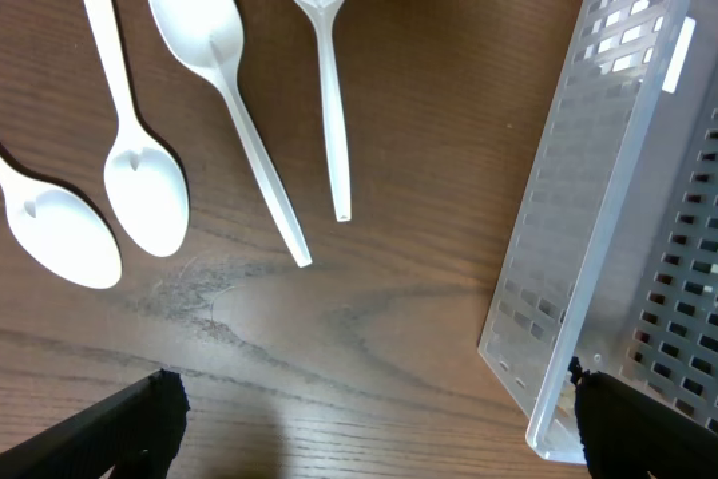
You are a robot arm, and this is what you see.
[request] How far past the fingertips, in the pointing direction, is the white container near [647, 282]?
[reply] Depth-wise, along the approach, the white container lies in front of the fingers by 7.0 inches.
[request] If I wanted my jaws lined up with the white container, how far would I slide sideways?
[reply] The arm's lateral step to align the jaws with the white container is 7.2 inches right.
